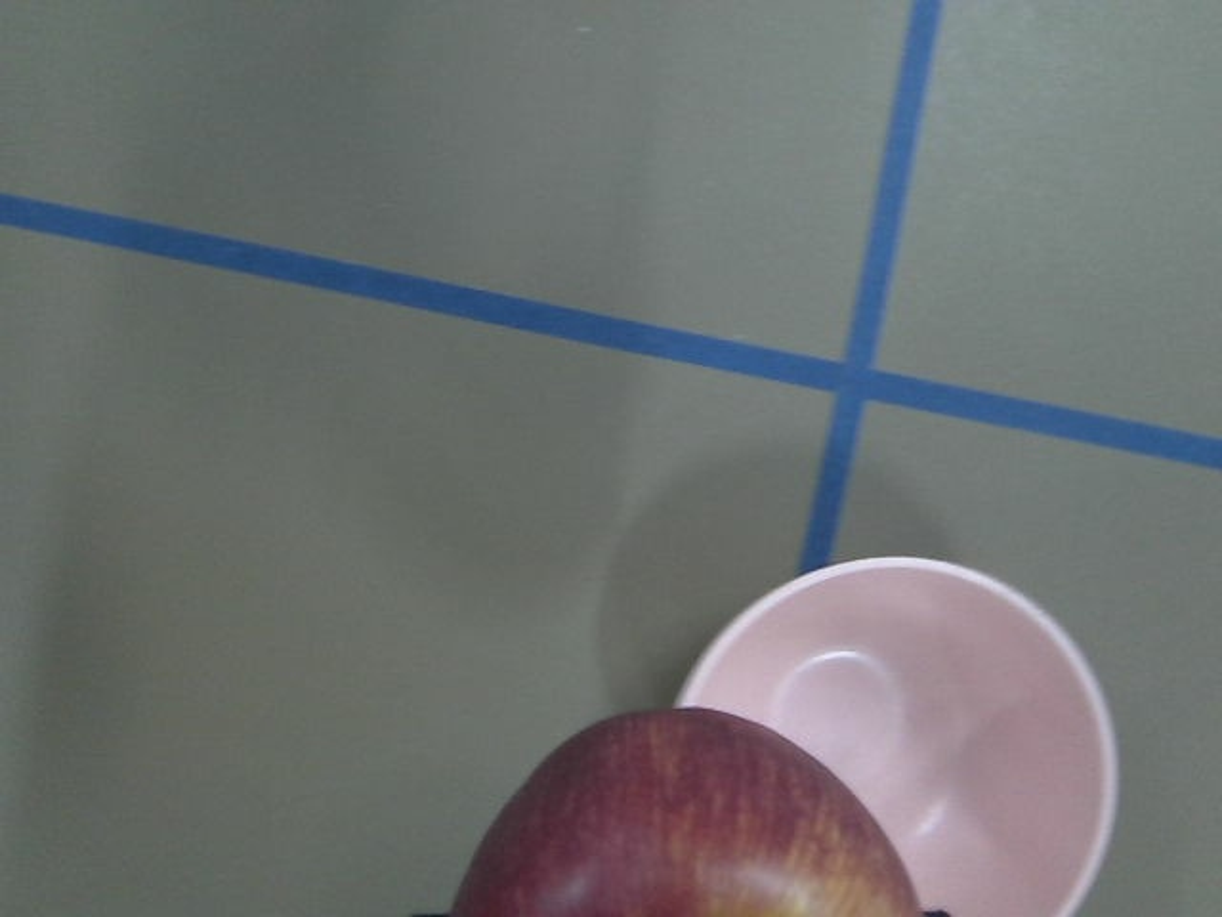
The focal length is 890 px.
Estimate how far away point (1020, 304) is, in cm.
28.4
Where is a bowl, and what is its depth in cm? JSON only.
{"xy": [944, 696], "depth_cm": 28.6}
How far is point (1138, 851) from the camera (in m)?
0.283
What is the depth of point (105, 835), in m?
0.295
